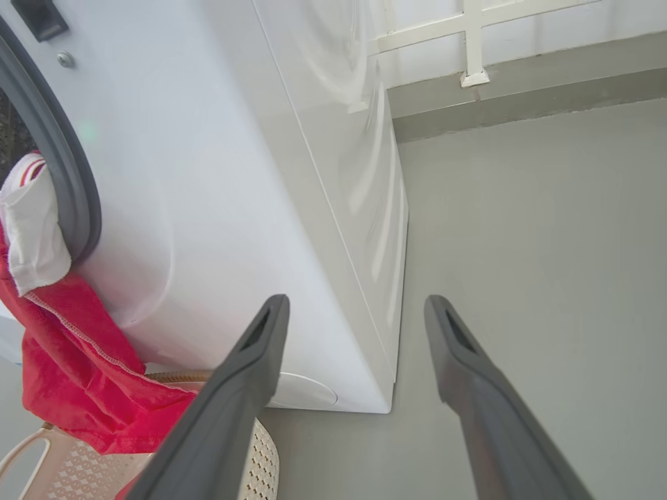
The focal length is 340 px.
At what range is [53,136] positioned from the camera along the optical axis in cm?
22.1

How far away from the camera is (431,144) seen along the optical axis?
876 millimetres

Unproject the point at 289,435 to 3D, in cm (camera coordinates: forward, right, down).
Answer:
(43.6, -5.6, 23.9)

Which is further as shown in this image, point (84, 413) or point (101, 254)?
point (84, 413)

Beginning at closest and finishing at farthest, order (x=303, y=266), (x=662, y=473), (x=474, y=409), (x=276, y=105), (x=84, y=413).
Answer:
1. (x=474, y=409)
2. (x=276, y=105)
3. (x=303, y=266)
4. (x=662, y=473)
5. (x=84, y=413)

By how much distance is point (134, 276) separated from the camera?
1.045 ft

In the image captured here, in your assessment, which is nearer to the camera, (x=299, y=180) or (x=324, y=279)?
(x=299, y=180)

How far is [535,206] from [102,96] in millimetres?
646

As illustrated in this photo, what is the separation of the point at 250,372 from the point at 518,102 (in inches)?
38.02

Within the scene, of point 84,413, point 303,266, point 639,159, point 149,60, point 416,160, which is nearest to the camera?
point 149,60

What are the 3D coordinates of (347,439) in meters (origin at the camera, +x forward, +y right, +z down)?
(0.411, 0.017, 0.231)

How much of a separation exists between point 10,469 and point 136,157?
1.368 ft

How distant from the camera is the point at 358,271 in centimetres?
31.8

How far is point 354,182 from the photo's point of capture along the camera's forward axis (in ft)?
1.086

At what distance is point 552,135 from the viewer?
2.457 feet

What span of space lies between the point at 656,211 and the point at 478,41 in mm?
595

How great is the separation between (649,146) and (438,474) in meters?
0.724

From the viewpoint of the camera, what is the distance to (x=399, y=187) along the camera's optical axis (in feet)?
1.994

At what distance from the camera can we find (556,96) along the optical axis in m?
0.789

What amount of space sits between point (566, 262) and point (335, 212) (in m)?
0.417

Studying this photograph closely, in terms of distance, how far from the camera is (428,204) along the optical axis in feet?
2.294

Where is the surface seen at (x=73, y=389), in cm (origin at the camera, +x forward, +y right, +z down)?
(37.6, -28.6, 15.5)

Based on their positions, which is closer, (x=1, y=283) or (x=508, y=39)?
(x=1, y=283)
